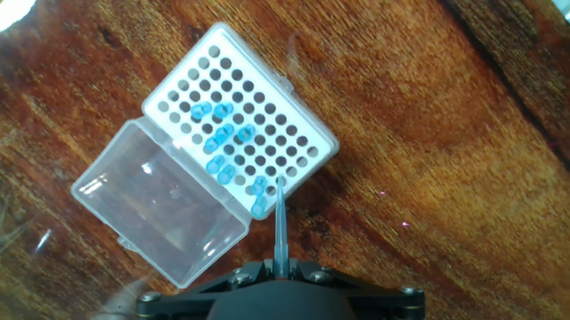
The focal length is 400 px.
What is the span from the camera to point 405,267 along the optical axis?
36.1 cm

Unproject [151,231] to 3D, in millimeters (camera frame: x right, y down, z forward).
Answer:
(-121, 67, 360)

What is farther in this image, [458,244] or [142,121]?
[458,244]

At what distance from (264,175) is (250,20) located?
12.5cm

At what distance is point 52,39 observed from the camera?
1.082 ft

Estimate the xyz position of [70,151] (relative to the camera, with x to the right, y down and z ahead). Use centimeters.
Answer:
(-18.9, -0.4, 35.2)

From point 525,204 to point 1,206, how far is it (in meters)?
0.46

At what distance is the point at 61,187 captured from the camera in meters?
0.36

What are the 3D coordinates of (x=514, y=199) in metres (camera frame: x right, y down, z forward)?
(0.191, 0.036, 0.340)

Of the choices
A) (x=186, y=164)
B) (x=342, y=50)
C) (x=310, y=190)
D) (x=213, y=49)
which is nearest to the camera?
(x=213, y=49)

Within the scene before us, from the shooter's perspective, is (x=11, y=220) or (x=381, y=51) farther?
(x=11, y=220)

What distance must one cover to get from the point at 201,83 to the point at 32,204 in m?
0.21

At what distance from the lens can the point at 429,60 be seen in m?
0.32

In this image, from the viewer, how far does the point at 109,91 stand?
33.7 centimetres

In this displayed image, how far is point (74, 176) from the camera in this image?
0.36m

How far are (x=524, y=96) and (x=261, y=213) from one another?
227mm

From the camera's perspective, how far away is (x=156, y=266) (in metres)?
0.34

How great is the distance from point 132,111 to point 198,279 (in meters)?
0.16

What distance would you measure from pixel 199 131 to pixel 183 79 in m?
0.04

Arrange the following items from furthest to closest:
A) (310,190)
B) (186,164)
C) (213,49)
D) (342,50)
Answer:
1. (310,190)
2. (342,50)
3. (186,164)
4. (213,49)

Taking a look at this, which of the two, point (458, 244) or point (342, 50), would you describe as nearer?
point (342, 50)

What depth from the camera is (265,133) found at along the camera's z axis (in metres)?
0.28

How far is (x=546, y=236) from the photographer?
347 millimetres
